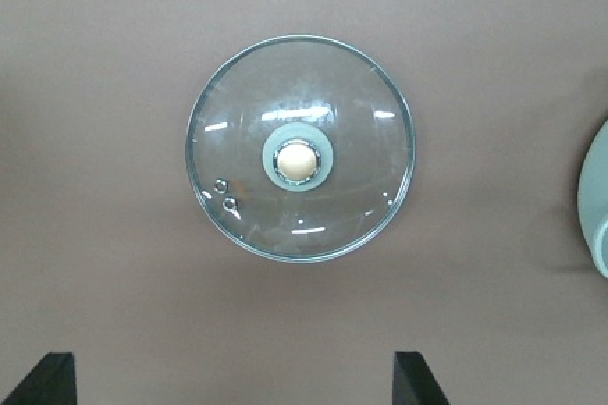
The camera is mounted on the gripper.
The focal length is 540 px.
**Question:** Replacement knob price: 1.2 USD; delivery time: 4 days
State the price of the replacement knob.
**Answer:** The replacement knob costs 1.2 USD.

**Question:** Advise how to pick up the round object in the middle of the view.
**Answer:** Grip the central knob gently

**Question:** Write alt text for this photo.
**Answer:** A round transparent lid with a cream knob rests on a plain surface, with part of a pale teal object at the right edge.

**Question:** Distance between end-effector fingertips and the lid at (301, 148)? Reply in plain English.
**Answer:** roughly 14.9 inches

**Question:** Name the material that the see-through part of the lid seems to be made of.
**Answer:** Clear glass

